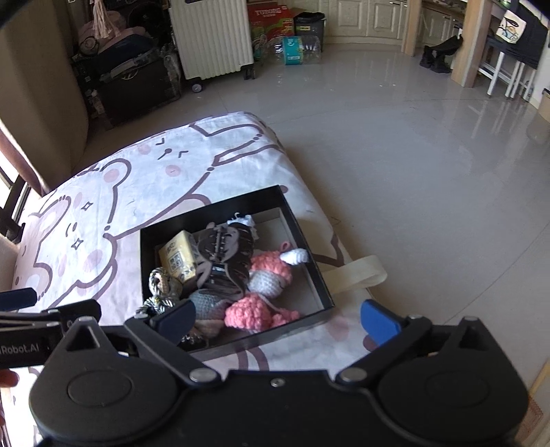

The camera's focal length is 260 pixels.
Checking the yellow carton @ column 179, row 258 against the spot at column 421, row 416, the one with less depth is the spot at column 421, row 416.
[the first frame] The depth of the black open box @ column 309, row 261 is 28.4 cm.
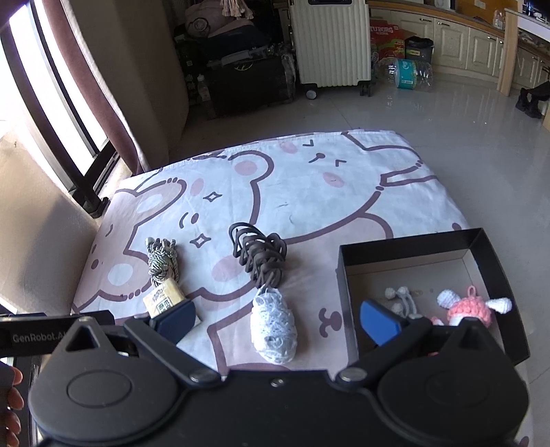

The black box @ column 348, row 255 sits 28.0 cm from the camera.
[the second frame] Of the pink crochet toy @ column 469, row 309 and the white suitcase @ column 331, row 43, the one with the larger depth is the white suitcase.
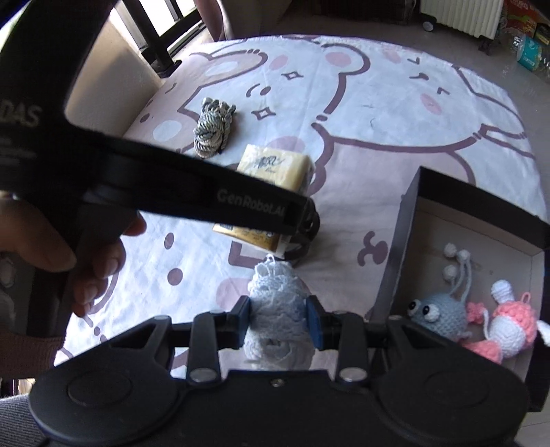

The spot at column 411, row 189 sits 19.8 cm from the camera.
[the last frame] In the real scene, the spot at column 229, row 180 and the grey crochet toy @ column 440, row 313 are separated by 17.8 cm, point to point.
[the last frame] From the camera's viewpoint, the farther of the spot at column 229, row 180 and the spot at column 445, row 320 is the spot at column 445, row 320.
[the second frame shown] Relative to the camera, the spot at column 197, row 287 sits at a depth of 34.7 cm.
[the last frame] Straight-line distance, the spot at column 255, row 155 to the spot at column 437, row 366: 17.7 cm.
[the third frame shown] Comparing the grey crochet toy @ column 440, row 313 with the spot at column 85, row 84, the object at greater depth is the spot at column 85, row 84.
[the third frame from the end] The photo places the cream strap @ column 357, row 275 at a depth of 32.4 cm.
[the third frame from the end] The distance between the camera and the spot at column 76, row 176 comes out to 50.6 cm.
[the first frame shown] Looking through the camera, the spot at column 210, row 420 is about 4.1 cm away.
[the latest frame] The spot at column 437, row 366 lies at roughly 5.2 cm from the camera.
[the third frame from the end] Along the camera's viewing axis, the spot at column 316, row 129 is 81.3 cm out.
